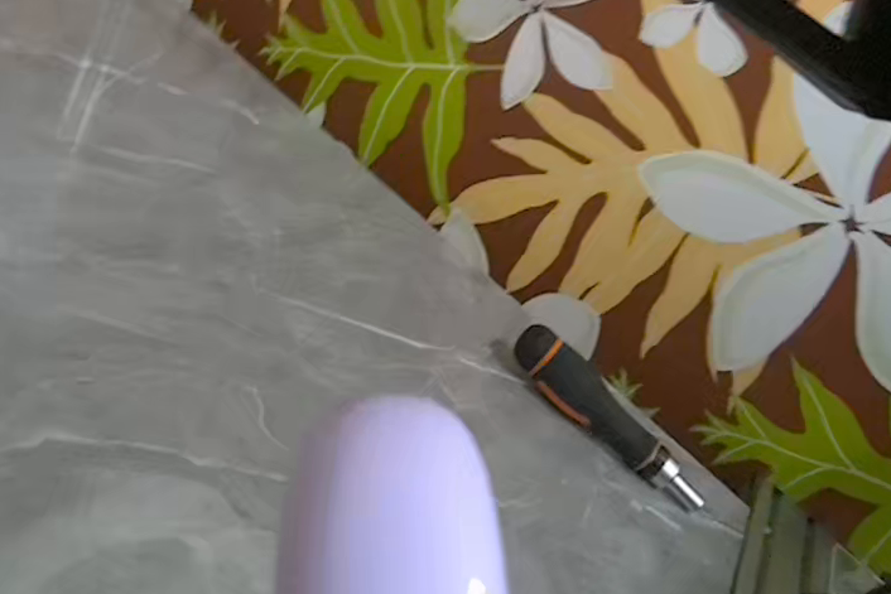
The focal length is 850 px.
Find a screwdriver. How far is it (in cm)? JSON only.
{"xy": [552, 362], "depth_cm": 57.4}
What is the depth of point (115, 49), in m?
0.649
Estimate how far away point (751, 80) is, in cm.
61.1
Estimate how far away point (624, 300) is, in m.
0.689
